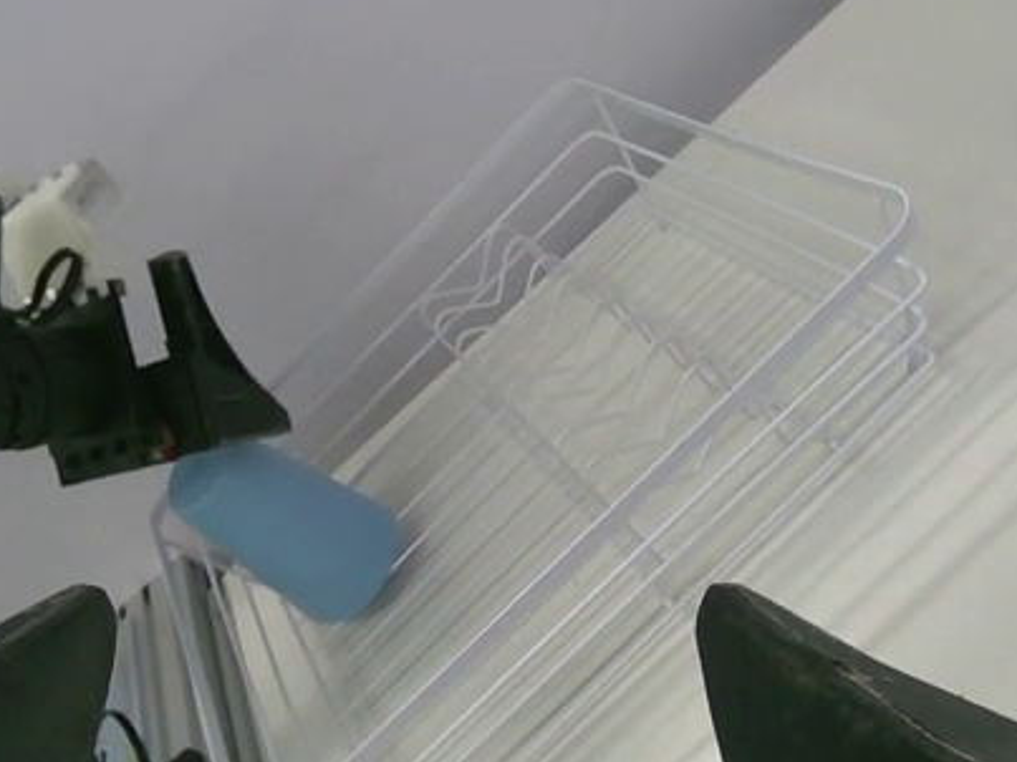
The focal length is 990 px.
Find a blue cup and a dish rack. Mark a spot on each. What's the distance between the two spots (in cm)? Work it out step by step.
Blue cup: at (309, 533), depth ≈ 58.5 cm
Dish rack: at (627, 349), depth ≈ 63.2 cm
Offset in the image plane ≈ 22.8 cm
Depth offset = 63.2 - 58.5 = 4.7 cm
Total distance = √(offset in the image plane² + depth offset²) = √(22.8² + 4.7²) = 23.3 cm
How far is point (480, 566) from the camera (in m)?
0.607
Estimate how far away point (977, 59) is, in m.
0.575
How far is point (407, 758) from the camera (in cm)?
56.0
